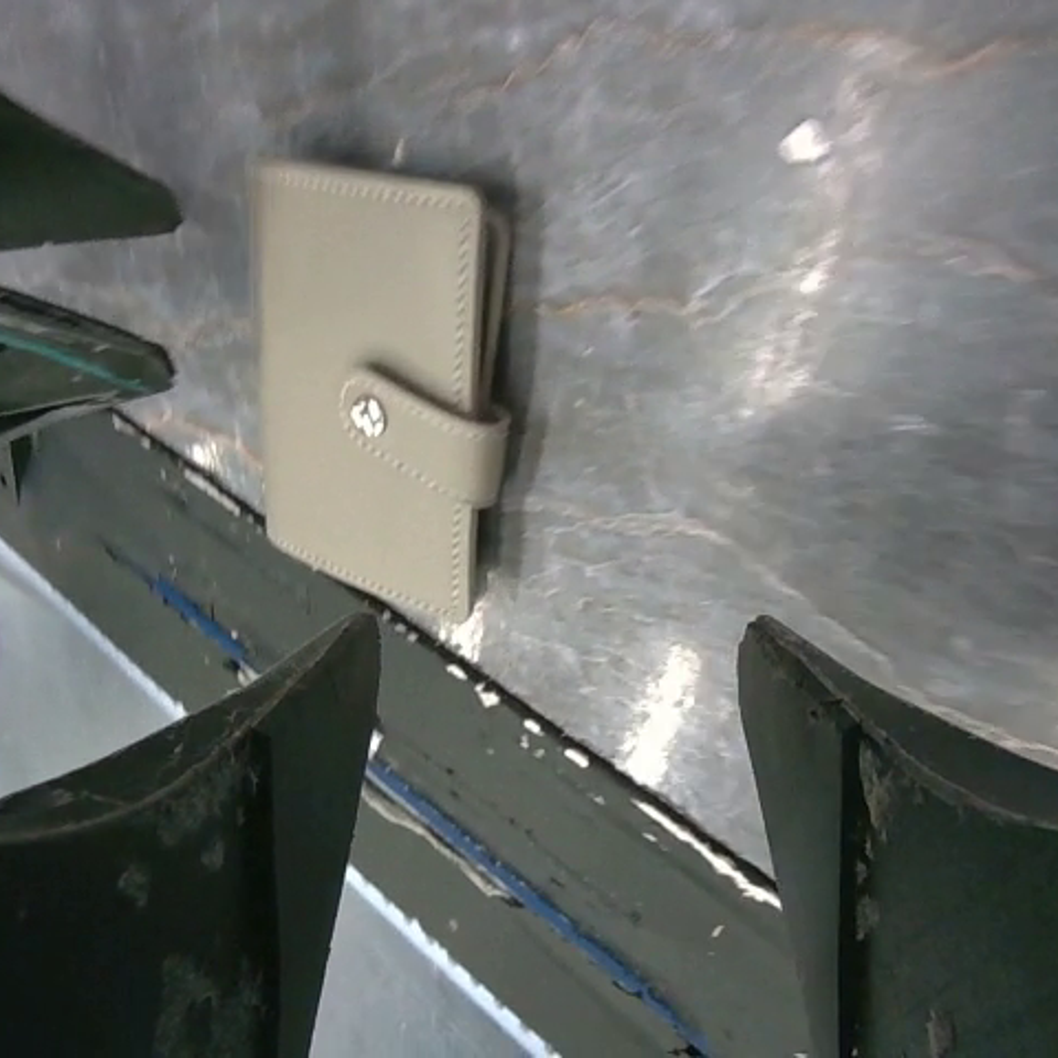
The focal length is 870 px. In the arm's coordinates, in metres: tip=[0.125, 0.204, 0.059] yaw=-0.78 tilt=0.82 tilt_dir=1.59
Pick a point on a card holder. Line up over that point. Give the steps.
Card holder: pixel (382, 270)
Going straight down, the gripper lands at: (693, 550)
Offset right in the picture ≈ -0.068 m
Offset up in the picture ≈ 0.058 m
Picture right, in the arm's axes = (cos(yaw), sin(yaw)) = (cos(-0.78), sin(-0.78)) = (0.711, -0.703)
Picture up, in the arm's axes = (-sin(yaw), cos(yaw)) = (0.703, 0.711)
Move = offset right × picture right + offset up × picture up = -0.068 × (0.711, -0.703) + 0.058 × (0.703, 0.711) = (-0.008, 0.089) m
New position = tip + move = (0.125, 0.204) + (-0.008, 0.089) = (0.117, 0.293) m
Distance to move = √((-0.008)² + 0.089²) = 0.089 m
Lined up before moving (within 0.02 m)? 0.089 ≥ 0.02, so no
